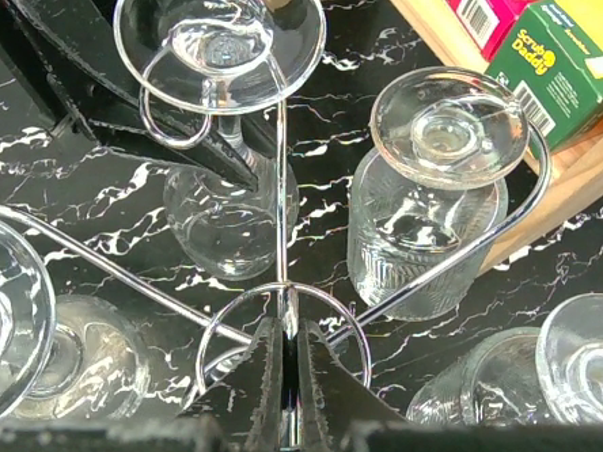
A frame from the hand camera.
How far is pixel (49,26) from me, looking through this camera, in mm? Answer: About 180 mm
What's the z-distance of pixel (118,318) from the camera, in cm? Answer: About 48.8 cm
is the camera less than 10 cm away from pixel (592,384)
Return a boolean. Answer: False
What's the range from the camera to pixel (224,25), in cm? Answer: About 19.3 cm
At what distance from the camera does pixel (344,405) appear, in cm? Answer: About 8.5 cm
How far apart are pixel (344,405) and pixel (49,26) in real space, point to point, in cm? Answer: About 16.2 cm
